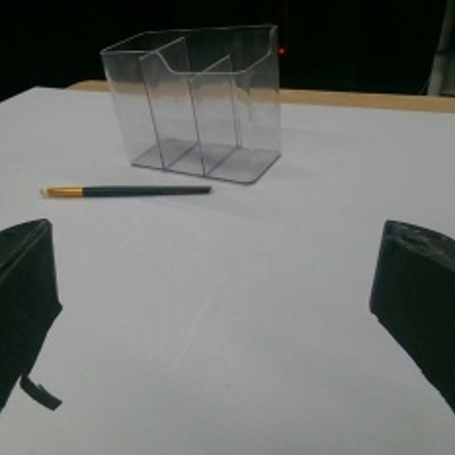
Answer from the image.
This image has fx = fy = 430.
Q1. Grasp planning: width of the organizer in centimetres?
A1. Approx. 13.3 cm

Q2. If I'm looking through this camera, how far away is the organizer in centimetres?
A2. Approx. 29.6 cm

